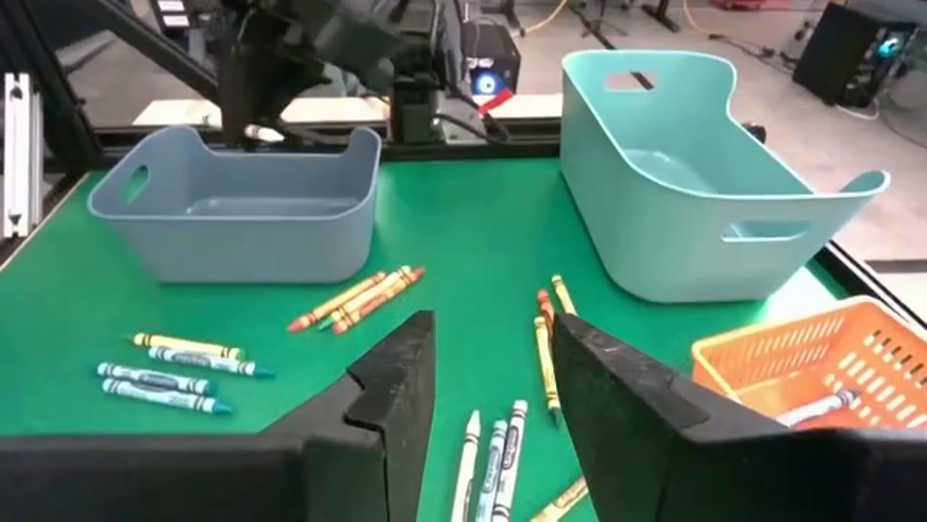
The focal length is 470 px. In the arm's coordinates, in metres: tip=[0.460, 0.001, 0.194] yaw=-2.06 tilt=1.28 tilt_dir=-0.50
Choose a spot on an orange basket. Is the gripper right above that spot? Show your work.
Orange basket: pixel (774, 364)
Where the gripper would land: below the image
Offset right in the image ≈ 0.208 m
Offset up in the image ≈ 0.135 m
Image right, in the arm's axes = (cos(yaw), sin(yaw)) = (cos(-2.06), sin(-2.06)) = (-0.470, -0.883)
Image up, in the arm's axes = (-sin(yaw), cos(yaw)) = (0.883, -0.470)
Move = offset right · image right + offset up · image up = 0.208 · (-0.470, -0.883) + 0.135 · (0.883, -0.470) = (0.021, -0.247) m
Target = tip + move = (0.460, 0.001) + (0.021, -0.247) = (0.481, -0.246) m
Length of the move = √(0.021² + (-0.247)²) = 0.248 m
Lined up (within 0.02 m)? 0.248 ≥ 0.02, so no
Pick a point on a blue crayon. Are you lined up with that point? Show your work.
Blue crayon: pixel (162, 354)
Where the gripper would land: below the image
Offset right in the image ≈ -0.217 m
Offset up in the image ≈ 0.143 m
Image right, in the arm's axes = (cos(yaw), sin(yaw)) = (cos(-2.06), sin(-2.06)) = (-0.470, -0.883)
Image up, in the arm's axes = (-sin(yaw), cos(yaw)) = (0.883, -0.470)
Move = offset right · image right + offset up · image up = -0.217 · (-0.470, -0.883) + 0.143 · (0.883, -0.470) = (0.228, 0.124) m
Target = tip + move = (0.460, 0.001) + (0.228, 0.124) = (0.688, 0.125) m
Length of the move = √(0.228² + 0.124²) = 0.260 m
Lined up (within 0.02 m)? 0.260 ≥ 0.02, so no
